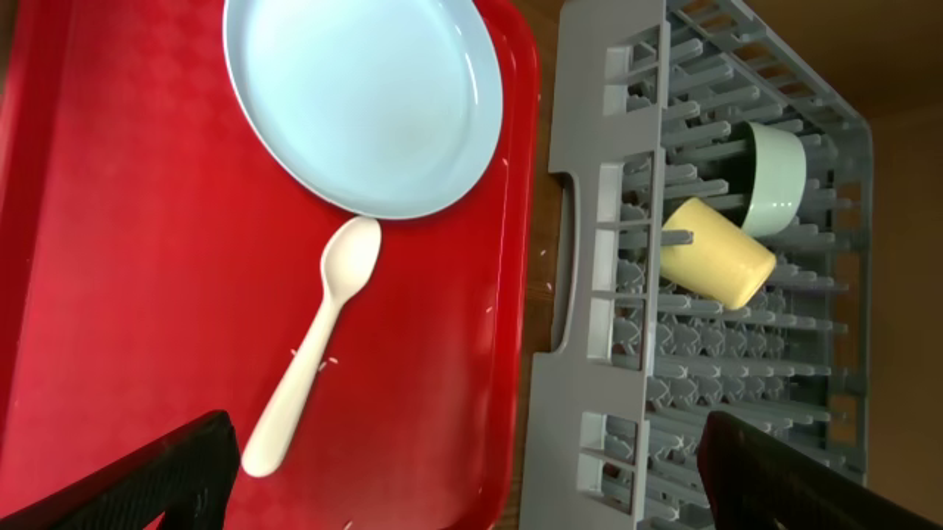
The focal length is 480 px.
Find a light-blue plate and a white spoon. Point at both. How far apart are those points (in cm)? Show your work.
Light-blue plate: at (364, 75), depth ≈ 30.7 cm
White spoon: at (348, 258), depth ≈ 29.1 cm
Offset in the image plane ≈ 11.8 cm
Depth offset = 30.7 − 29.1 = 1.6 cm
Total distance = √(offset in the image plane² + depth offset²) = √(11.8² + 1.6²) = 11.9 cm
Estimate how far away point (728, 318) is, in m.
0.512
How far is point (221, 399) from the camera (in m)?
0.256
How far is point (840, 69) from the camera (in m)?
0.680
